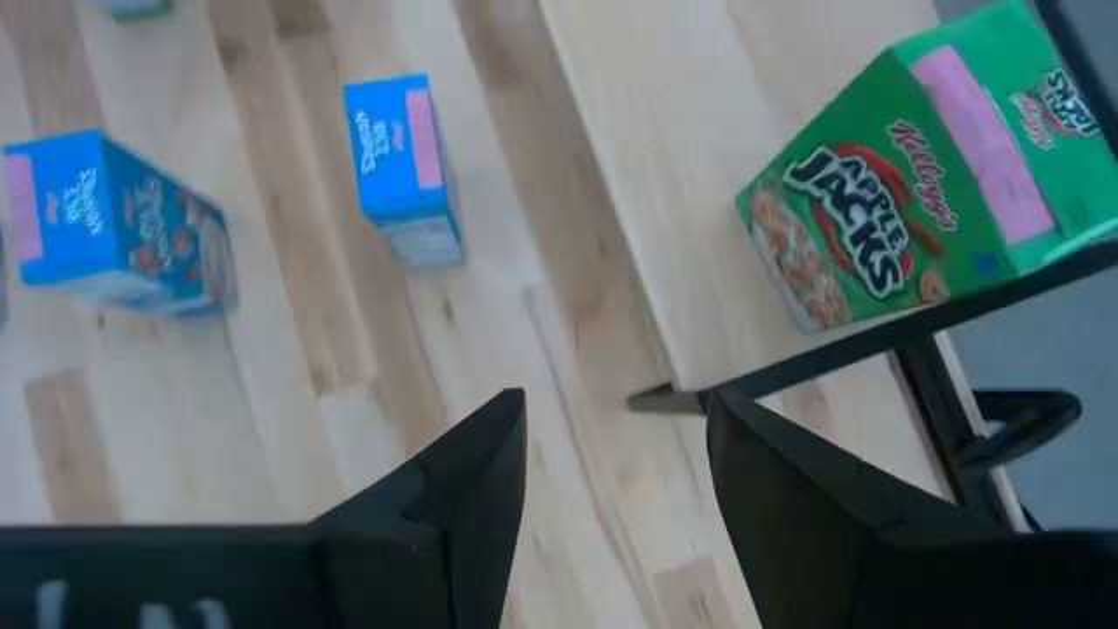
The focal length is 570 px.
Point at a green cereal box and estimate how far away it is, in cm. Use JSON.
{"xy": [940, 184], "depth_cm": 15.6}
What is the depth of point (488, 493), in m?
0.075
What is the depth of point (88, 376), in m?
0.377
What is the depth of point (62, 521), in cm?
36.3
